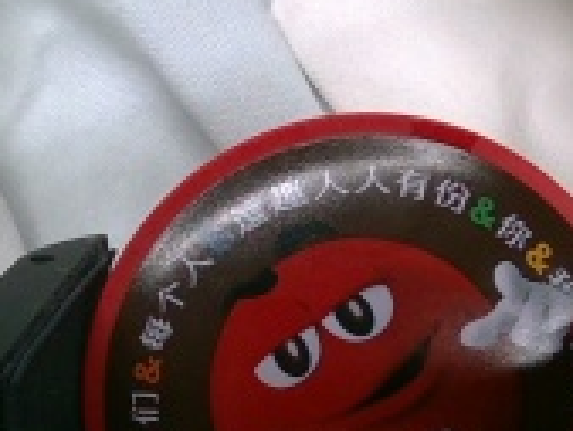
viewer distance to the round red-lidded candy tub near column 367, row 391 = 0.071m
distance from camera to the spot at pixel column 520, row 208 = 0.074m
farther from camera (the spot at pixel column 493, row 419 vs the spot at pixel column 503, row 69) = The spot at pixel column 503, row 69
